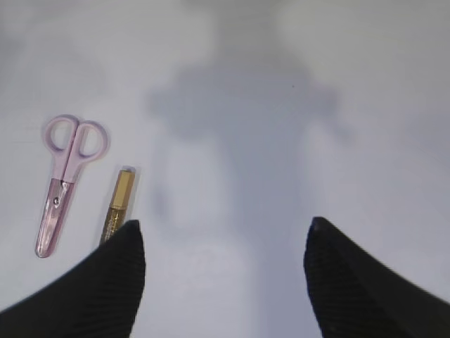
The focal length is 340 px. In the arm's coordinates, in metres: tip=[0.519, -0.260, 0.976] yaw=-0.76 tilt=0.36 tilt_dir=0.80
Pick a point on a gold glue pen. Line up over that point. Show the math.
Gold glue pen: pixel (118, 204)
Spot straight below the gripper: (218, 169)
Gap right in the image ≈ -0.084 m
Gap up in the image ≈ -0.028 m
Image right, in the arm's axes = (cos(yaw), sin(yaw)) = (cos(-0.76), sin(-0.76)) = (0.725, -0.689)
Image up, in the arm's axes = (-sin(yaw), cos(yaw)) = (0.689, 0.725)
Move = gap right × image right + gap up × image up = -0.084 × (0.725, -0.689) + (-0.028) × (0.689, 0.725) = (-0.080, 0.038) m
Goal = tip + move = (0.519, -0.260) + (-0.080, 0.038) = (0.439, -0.222) m
Distance to move = √((-0.080)² + 0.038²) = 0.089 m
Lined up before moving (within 0.02 m)? 0.089 ≥ 0.02, so no
